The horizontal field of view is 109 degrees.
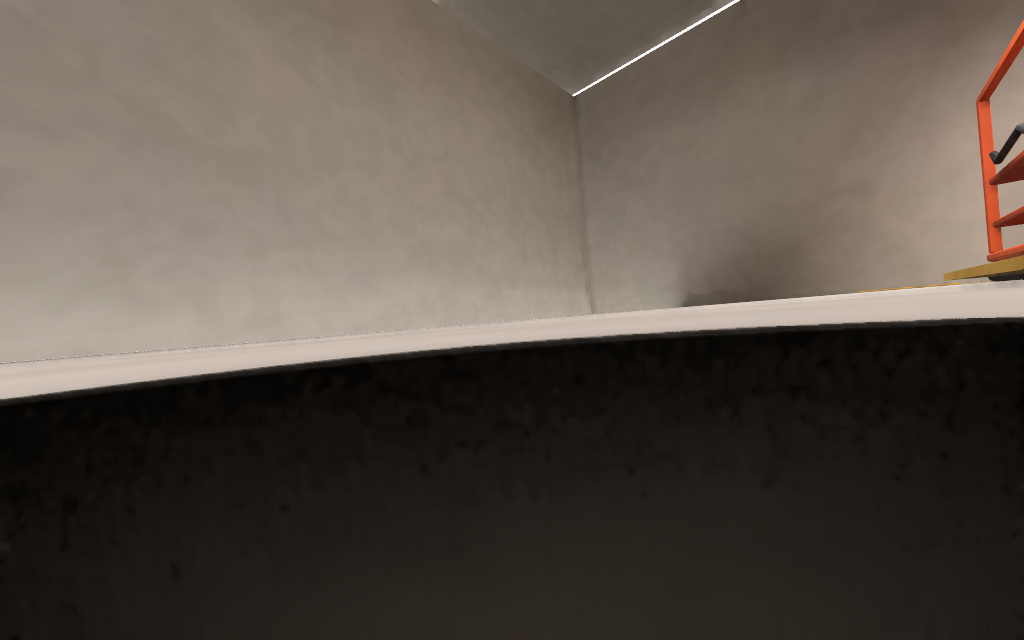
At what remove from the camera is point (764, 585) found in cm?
6.6

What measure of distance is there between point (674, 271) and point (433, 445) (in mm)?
7016

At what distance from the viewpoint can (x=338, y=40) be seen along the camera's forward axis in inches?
164.20

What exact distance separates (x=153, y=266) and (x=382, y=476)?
159.72 inches

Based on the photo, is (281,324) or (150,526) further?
(281,324)

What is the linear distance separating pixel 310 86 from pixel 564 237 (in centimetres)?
461.6

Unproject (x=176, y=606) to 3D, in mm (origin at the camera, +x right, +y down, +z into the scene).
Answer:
(-67, 57, 73)

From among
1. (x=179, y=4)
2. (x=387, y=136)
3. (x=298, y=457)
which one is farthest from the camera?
(x=387, y=136)

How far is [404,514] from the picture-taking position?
4.01 inches

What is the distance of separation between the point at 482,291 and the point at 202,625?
548.6 cm

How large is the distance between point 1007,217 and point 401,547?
5.008 metres

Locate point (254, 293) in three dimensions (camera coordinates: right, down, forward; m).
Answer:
(-2.425, -0.250, 3.448)

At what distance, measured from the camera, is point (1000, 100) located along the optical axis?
157.59 inches

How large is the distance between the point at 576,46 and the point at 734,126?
3.091 meters

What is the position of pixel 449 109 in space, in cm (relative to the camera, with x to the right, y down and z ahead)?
(-90.0, -303.1, 527.3)

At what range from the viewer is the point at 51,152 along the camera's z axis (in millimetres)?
2624

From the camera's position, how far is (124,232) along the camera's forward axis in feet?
9.387

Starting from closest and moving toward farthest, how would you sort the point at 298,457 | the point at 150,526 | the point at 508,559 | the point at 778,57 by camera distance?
the point at 508,559
the point at 150,526
the point at 298,457
the point at 778,57

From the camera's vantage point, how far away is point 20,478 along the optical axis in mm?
160

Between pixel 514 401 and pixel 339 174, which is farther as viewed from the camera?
pixel 339 174

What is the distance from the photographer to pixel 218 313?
3.247m

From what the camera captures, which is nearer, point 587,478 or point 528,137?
point 587,478

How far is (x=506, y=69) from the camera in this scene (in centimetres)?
621.7
